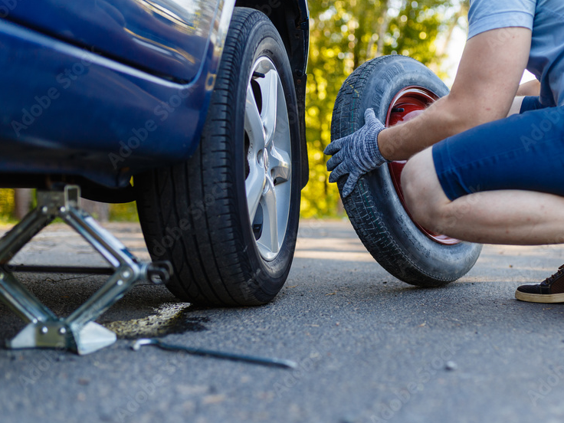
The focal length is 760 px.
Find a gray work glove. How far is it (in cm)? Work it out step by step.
Pixel: (355, 153)
Endpoints: (342, 196), (377, 119)
Apparent size = sqrt((377 - 342)**2 + (196 - 119)**2) = 85 px
Physical size ~ 19.6 cm
Depth = focal length * physical size / apparent size = 760 * 19.6 / 85 = 175.2 cm
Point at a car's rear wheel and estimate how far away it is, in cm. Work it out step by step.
Pixel: (232, 180)
Endpoints: (207, 304), (267, 19)
Apparent size = sqrt((267 - 207)**2 + (304 - 19)**2) = 291 px
Physical size ~ 57.1 cm
Depth = focal length * physical size / apparent size = 760 * 57.1 / 291 = 149.1 cm
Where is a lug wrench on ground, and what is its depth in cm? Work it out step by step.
Pixel: (215, 353)
Endpoints: (134, 342), (296, 365)
Apparent size = sqrt((296 - 134)**2 + (365 - 342)**2) = 164 px
Physical size ~ 26.5 cm
Depth = focal length * physical size / apparent size = 760 * 26.5 / 164 = 122.8 cm
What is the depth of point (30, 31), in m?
1.08
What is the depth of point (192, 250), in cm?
144.9
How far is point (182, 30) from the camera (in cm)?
129.9
